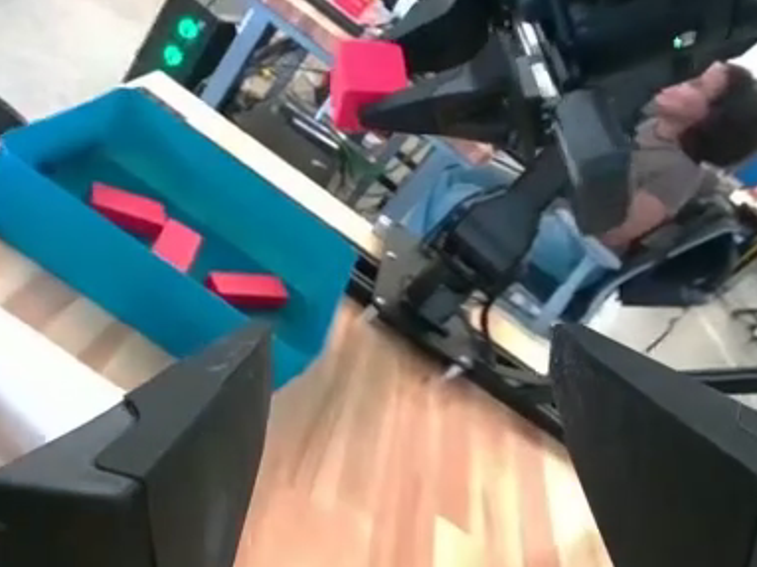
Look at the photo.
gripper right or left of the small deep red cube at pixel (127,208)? right
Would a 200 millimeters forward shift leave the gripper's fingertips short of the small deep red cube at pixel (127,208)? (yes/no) yes
